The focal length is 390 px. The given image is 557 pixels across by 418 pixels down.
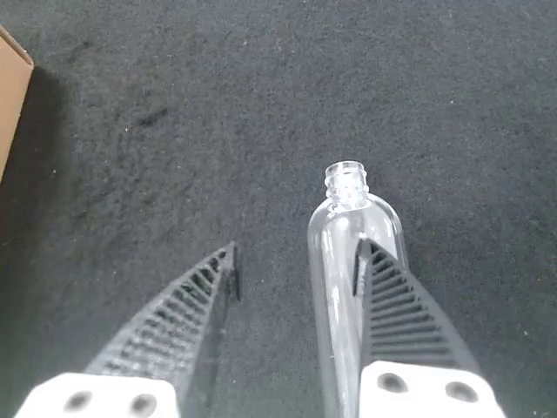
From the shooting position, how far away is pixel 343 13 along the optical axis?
0.796 ft

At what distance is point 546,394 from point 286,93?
0.19 m

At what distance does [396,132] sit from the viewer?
0.700ft

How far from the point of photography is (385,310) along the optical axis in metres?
0.10

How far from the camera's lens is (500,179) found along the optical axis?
0.20 meters

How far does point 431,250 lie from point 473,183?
1.65 inches

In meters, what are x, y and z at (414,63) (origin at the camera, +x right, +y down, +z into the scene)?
(0.080, -0.081, 0.226)

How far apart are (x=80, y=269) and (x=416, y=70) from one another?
213 mm

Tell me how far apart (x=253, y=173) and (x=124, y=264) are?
0.08 m

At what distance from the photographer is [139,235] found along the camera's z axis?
20.9cm

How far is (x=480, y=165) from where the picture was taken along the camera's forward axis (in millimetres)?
203

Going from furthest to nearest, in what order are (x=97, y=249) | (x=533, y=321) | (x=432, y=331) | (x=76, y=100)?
1. (x=76, y=100)
2. (x=97, y=249)
3. (x=533, y=321)
4. (x=432, y=331)

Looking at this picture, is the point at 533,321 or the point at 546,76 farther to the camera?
the point at 546,76

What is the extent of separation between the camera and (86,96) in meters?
0.24

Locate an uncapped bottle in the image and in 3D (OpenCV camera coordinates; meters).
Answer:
(352, 234), at (0.033, 0.013, 0.167)

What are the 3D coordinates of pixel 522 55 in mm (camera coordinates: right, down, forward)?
(139, -83, 221)

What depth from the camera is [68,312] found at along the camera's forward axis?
20.0cm
